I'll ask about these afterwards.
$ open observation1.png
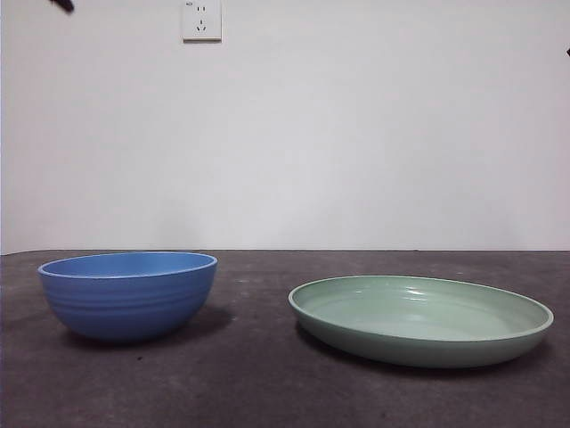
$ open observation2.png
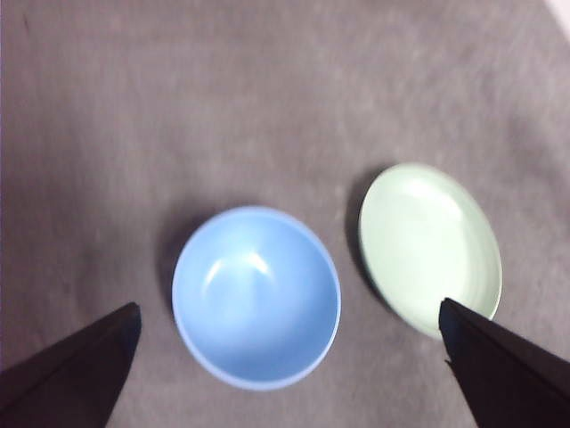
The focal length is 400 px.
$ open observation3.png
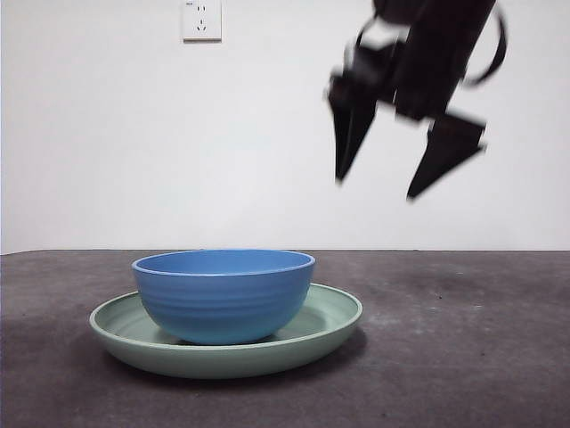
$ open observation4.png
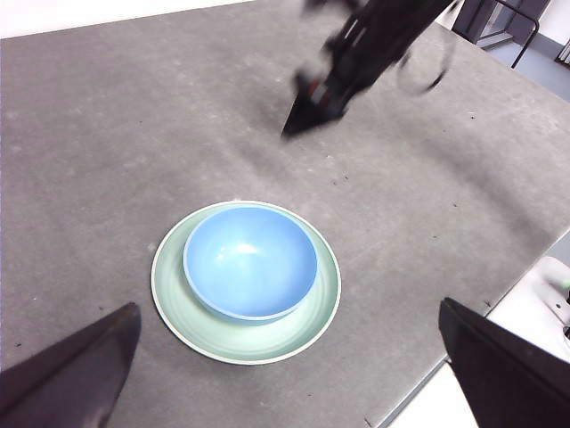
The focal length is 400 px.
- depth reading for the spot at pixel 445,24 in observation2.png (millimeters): 681
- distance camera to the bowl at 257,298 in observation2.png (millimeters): 362
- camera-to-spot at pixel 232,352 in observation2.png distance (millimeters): 322
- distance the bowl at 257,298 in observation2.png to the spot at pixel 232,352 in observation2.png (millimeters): 55
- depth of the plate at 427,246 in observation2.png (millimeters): 467
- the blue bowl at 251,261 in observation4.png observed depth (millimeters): 463
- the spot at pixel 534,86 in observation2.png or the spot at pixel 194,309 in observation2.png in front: spot at pixel 194,309 in observation2.png
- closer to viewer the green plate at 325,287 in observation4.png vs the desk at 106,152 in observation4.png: green plate
